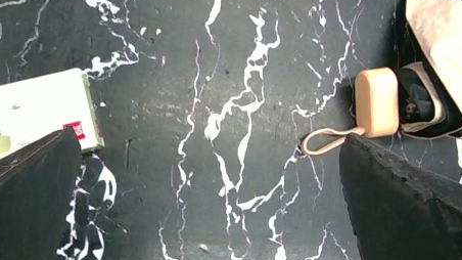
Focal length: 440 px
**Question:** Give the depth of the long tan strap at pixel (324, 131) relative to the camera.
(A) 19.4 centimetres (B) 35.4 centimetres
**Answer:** (B) 35.4 centimetres

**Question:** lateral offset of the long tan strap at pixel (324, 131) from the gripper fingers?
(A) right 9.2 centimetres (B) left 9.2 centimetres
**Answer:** (A) right 9.2 centimetres

